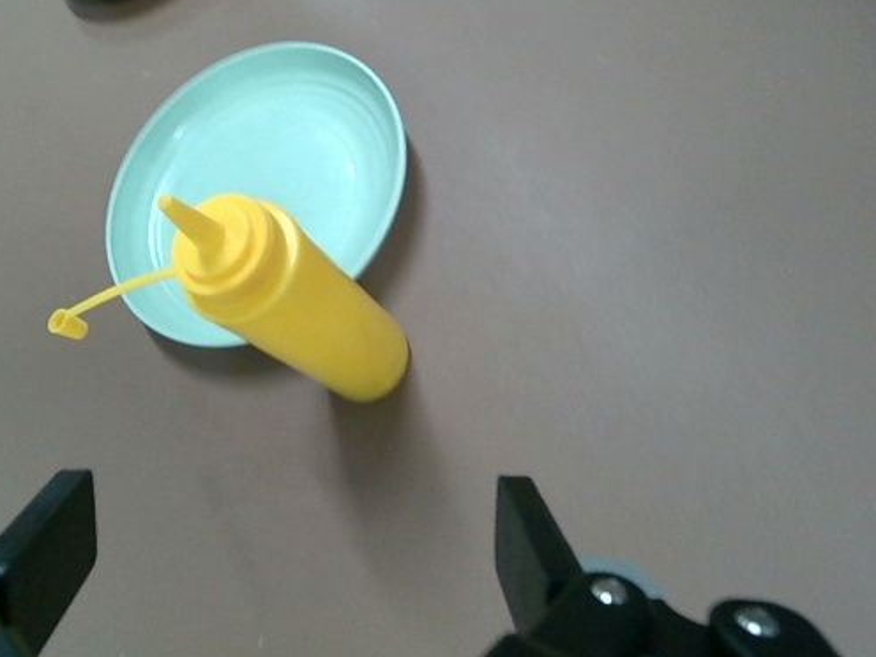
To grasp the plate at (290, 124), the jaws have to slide left.
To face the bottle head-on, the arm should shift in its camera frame up.
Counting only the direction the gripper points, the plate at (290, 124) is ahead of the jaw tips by twenty-eight centimetres.
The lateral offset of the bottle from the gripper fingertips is two centimetres to the left.
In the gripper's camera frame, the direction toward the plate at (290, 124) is up.
